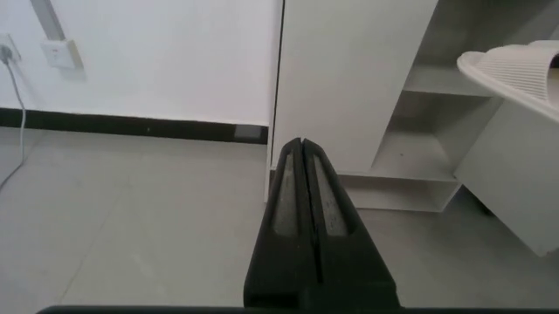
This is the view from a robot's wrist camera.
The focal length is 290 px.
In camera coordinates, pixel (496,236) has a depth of 85.4 centimeters.
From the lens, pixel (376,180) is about 94.1 centimeters away.
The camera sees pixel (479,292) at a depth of 72.0 centimeters.
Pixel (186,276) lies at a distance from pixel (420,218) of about 70.9 centimeters.
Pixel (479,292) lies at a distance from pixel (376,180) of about 40.1 centimeters.
